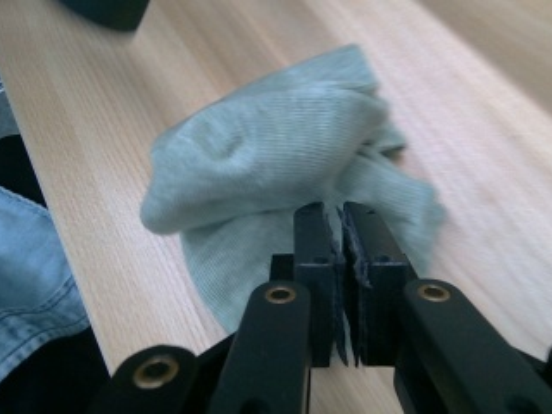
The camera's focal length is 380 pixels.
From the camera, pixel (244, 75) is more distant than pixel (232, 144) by 2 inches.
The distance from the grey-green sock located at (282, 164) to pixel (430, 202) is 2 inches.
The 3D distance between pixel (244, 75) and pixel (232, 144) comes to 3 inches.
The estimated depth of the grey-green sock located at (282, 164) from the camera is 4 inches.
